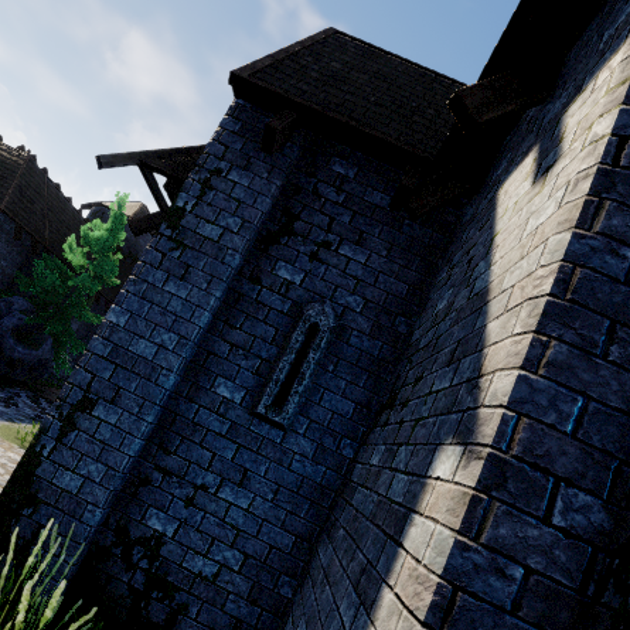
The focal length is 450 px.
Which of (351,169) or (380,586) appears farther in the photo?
(351,169)

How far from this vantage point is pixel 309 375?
486 cm

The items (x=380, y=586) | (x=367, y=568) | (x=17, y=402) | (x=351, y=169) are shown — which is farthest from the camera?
(x=17, y=402)

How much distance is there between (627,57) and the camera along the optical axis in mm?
2636

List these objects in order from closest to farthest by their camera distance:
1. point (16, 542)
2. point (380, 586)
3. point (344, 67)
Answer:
point (380, 586), point (16, 542), point (344, 67)

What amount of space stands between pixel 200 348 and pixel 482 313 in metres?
3.11

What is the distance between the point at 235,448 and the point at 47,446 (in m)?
1.87

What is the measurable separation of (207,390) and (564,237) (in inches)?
144

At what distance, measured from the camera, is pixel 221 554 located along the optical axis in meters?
4.34

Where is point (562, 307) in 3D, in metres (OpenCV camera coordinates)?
(1.10, -0.02, 2.09)

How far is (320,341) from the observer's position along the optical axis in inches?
195

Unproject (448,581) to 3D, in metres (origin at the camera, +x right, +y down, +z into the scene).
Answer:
(0.52, 1.05, 1.73)

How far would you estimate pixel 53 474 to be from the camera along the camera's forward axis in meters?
4.23

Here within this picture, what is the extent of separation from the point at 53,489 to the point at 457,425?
13.0ft

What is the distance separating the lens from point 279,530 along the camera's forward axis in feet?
14.6

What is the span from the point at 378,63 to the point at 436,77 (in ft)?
3.54

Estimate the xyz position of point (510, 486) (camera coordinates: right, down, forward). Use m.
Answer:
(0.79, 0.70, 1.84)

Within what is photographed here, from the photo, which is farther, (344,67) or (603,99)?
(344,67)

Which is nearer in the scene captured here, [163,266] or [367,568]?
[367,568]

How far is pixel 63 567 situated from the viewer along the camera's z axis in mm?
4003

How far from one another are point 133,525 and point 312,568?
185 cm

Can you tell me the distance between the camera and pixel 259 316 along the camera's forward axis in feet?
16.6

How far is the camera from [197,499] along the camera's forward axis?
14.7 feet
